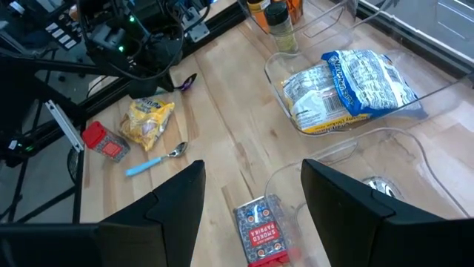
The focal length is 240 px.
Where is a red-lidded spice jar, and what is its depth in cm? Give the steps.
Location: (102, 141)
Endpoints: (86, 130), (124, 155)
Apparent size = √((124 - 86)² + (155 - 130)²) = 45 px
Real size ≈ 9.5 cm
Depth = focal length · real size / apparent size = 240 · 9.5 / 45 = 50.7 cm
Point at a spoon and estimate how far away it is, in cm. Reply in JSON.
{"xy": [180, 149], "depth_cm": 48.8}
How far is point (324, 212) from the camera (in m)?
0.09
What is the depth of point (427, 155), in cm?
32.0
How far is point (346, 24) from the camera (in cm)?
43.0
